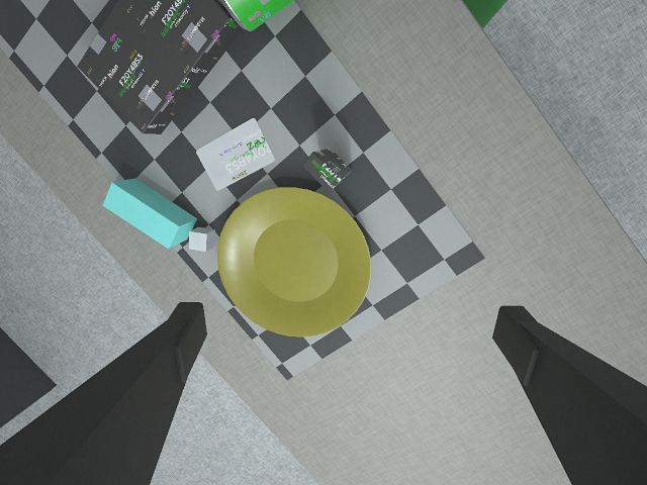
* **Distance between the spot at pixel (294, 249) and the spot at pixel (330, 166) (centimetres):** 15
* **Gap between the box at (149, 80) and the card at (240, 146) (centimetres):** 4
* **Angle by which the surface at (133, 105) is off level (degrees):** 0
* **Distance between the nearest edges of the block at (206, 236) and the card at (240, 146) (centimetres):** 5
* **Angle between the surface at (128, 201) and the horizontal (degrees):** 1
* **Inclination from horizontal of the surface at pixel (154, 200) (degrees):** 90
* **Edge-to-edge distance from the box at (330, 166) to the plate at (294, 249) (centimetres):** 2
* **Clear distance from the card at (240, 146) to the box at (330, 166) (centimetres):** 5
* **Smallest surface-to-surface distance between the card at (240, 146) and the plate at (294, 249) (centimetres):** 3
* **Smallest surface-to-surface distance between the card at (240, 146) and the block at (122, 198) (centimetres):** 5
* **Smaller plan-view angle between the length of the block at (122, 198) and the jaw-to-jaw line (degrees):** 31
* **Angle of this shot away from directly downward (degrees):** 19
